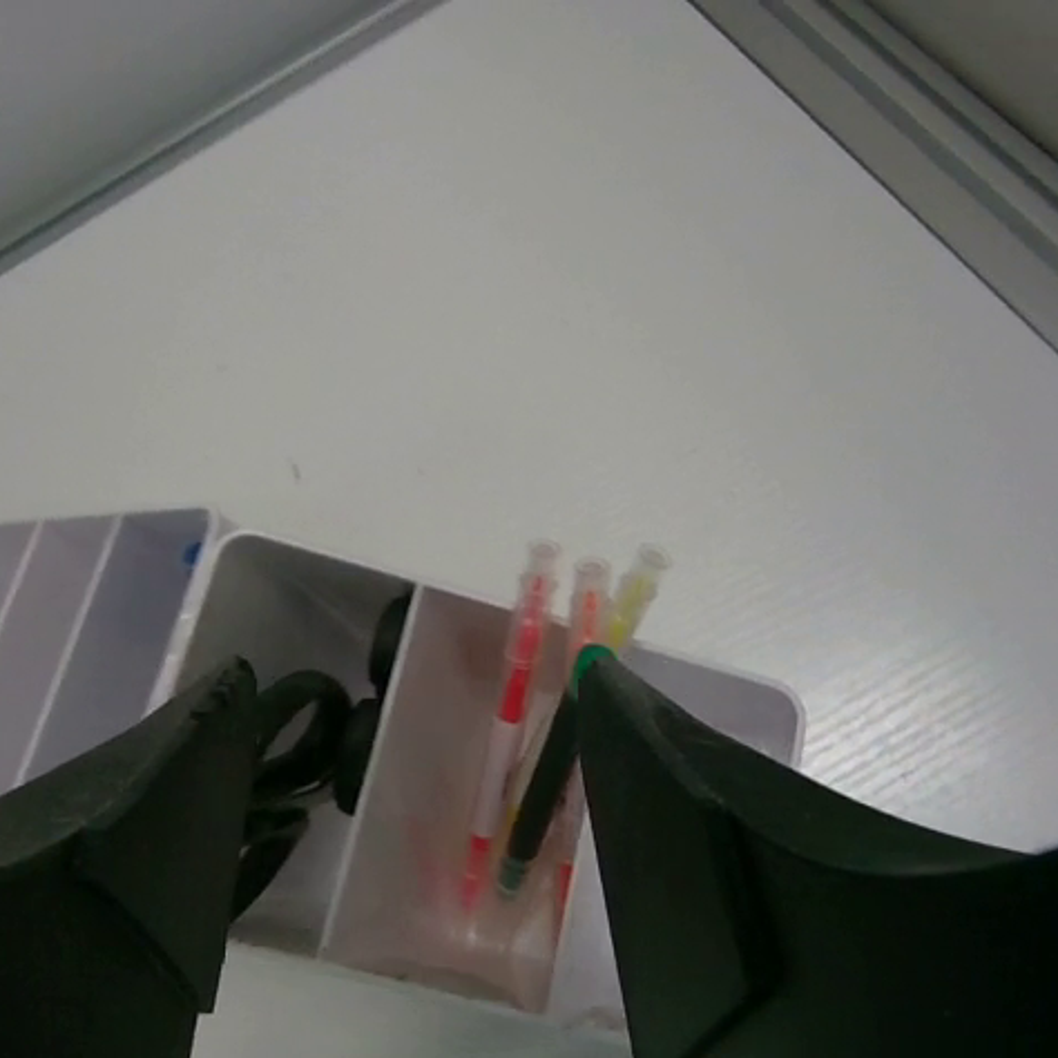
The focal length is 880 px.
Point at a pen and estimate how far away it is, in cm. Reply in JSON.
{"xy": [485, 815], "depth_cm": 24.7}
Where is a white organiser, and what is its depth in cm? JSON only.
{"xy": [83, 614], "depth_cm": 25.0}
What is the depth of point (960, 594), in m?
0.292
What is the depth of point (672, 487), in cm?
33.3
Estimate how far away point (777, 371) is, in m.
0.339
